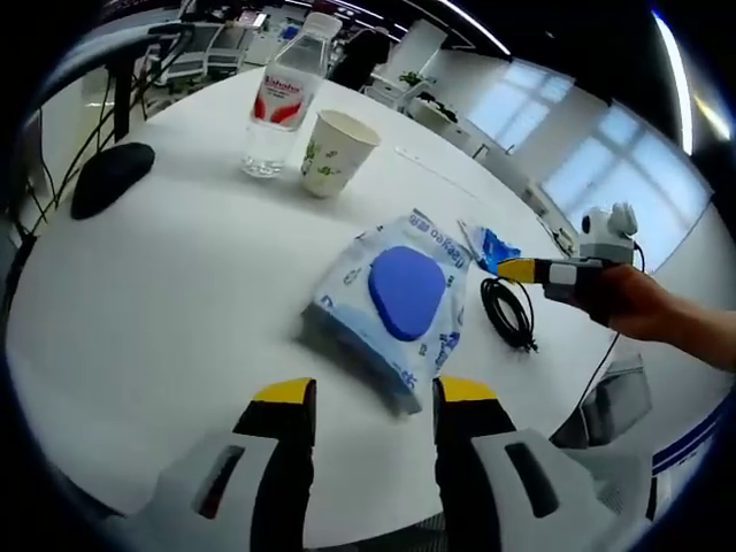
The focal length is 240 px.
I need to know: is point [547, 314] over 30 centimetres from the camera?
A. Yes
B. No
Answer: A
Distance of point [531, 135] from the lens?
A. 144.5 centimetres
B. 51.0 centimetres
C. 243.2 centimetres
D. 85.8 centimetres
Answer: C
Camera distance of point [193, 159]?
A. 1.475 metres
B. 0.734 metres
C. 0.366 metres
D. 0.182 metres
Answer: D
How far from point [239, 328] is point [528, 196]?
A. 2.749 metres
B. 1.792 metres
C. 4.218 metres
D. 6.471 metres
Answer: A
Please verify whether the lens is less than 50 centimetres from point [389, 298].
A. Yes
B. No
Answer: A
